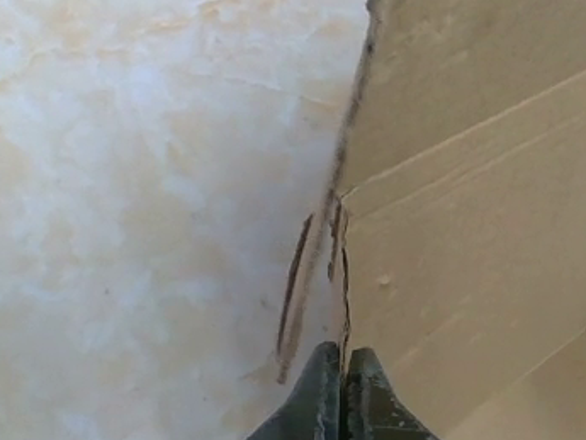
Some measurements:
Of the surface at (60,39) and the surface at (393,216), the shallower in depth is the surface at (393,216).
The surface at (128,296) has a depth from the camera of thirty-four centimetres.
As far as I can tell, the surface at (391,111) is fourteen centimetres from the camera.
